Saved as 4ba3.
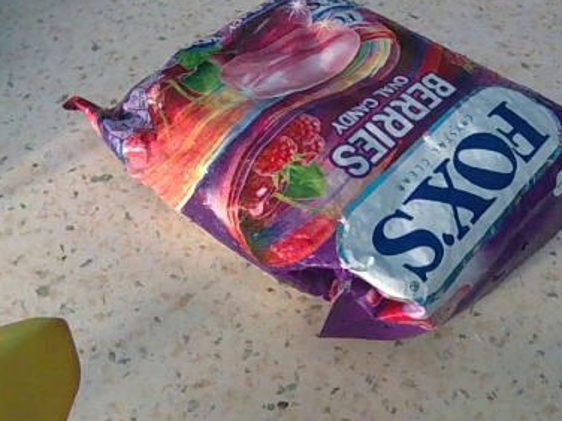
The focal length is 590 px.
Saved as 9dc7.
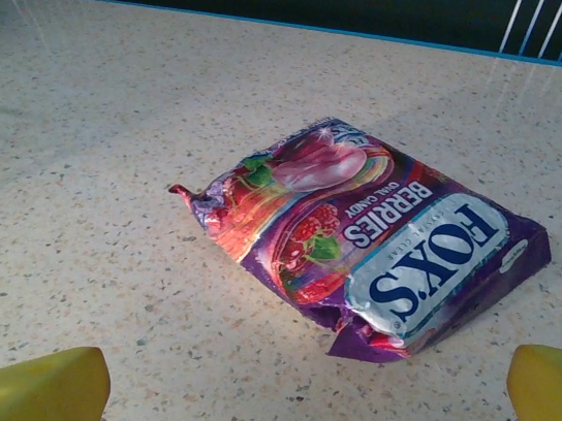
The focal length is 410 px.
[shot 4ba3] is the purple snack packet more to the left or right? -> Right
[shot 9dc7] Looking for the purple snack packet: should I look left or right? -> Right
